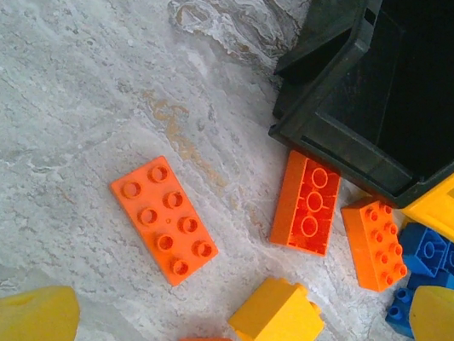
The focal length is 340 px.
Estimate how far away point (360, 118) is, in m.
0.266
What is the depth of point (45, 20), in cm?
16.4
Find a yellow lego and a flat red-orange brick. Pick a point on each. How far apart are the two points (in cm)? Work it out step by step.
Yellow lego: at (278, 324), depth ~ 18.1 cm
Flat red-orange brick: at (164, 218), depth ~ 17.7 cm
Difference in the image plane ~ 8.4 cm
Depth difference = 18.1 - 17.7 = 0.4 cm
Distance = sqrt(difference in the image plane**2 + depth difference**2) = sqrt(8.4**2 + 0.4**2) = 8.4 cm
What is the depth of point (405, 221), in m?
0.287
